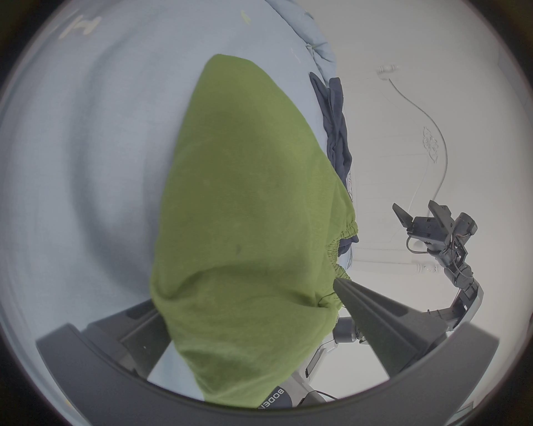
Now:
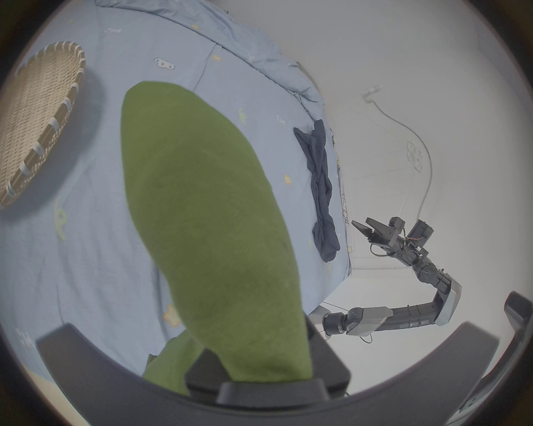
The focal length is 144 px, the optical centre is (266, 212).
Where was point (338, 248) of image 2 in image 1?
[356, 238]
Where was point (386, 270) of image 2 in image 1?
[390, 265]
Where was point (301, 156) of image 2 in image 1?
[317, 109]
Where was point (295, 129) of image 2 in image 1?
[311, 74]
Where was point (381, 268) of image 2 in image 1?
[385, 262]
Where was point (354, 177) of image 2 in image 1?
[364, 155]
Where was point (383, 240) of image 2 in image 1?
[440, 235]
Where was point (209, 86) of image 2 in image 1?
out of view
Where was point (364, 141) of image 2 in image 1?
[377, 118]
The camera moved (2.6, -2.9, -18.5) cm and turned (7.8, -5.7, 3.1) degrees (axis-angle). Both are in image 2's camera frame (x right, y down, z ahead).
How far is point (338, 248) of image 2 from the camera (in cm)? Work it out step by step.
Same point in image 1: (356, 238)
Lens distortion: too large to triangulate
Estimated depth ≈ 53.2 cm
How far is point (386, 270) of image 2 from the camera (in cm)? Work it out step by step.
Same point in image 1: (390, 265)
Lens distortion: too large to triangulate
Estimated depth ≈ 68.6 cm
